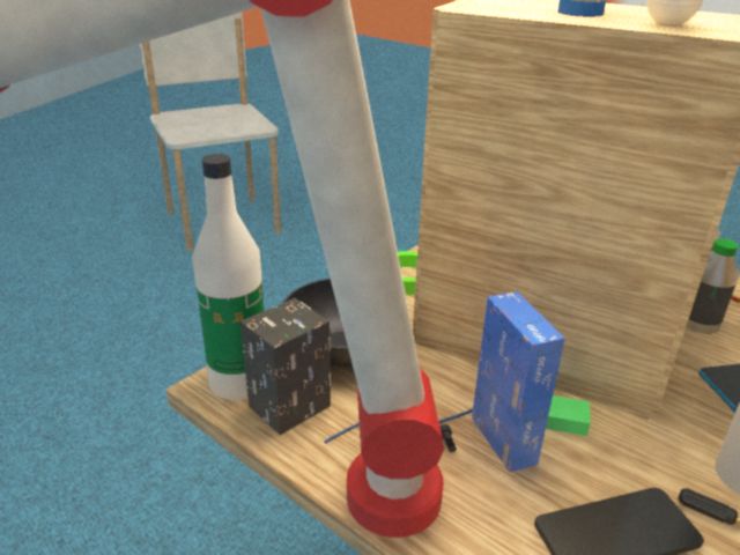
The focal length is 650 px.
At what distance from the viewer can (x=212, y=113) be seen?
2.755 m

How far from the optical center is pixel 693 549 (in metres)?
0.635

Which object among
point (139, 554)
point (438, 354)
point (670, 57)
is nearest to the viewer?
point (670, 57)

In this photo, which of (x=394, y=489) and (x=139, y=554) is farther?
(x=139, y=554)

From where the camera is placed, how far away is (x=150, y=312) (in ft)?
7.487

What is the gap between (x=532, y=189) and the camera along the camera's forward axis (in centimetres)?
73.3

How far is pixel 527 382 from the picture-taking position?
652 millimetres

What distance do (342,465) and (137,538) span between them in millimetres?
1001

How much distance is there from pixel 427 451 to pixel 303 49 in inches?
14.31

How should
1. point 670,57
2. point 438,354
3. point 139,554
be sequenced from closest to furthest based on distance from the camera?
point 670,57 < point 438,354 < point 139,554

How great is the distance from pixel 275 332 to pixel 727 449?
0.505m

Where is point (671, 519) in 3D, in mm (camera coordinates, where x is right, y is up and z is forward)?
(304, -245, 658)

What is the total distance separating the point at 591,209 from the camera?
71.1cm

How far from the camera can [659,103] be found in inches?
24.88

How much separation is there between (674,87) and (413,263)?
54.9 cm

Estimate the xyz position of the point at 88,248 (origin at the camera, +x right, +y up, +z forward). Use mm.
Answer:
(-1156, 121, 2677)

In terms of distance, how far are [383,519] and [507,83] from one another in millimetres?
464

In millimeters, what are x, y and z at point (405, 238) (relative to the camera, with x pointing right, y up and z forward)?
(152, 167, 2805)

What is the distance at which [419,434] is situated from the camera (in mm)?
581

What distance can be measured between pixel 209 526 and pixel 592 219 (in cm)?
120.8

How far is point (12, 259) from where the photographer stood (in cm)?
258.3

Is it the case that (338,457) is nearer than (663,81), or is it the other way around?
(663,81)
